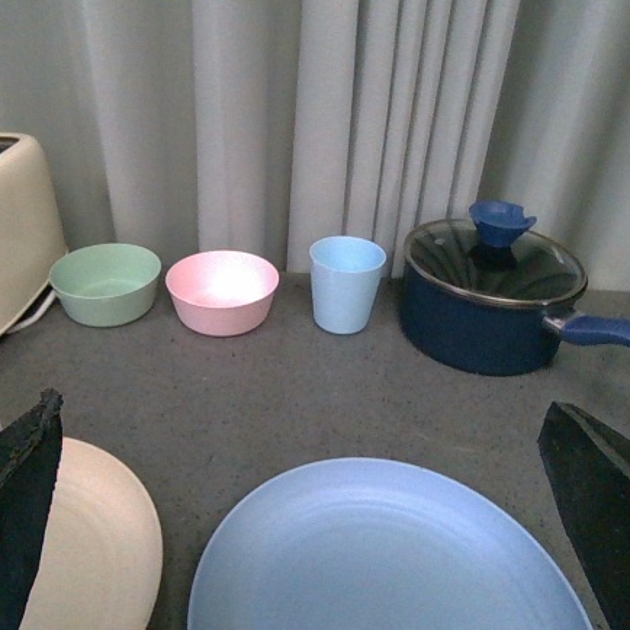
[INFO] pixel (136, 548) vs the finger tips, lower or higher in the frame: lower
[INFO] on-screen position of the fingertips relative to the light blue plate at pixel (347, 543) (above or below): above
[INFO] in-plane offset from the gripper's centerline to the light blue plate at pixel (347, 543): 2 in to the right / 11 in down
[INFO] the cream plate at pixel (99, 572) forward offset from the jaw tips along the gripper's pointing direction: 6 in
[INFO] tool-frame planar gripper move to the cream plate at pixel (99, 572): 4 in to the left / 10 in down
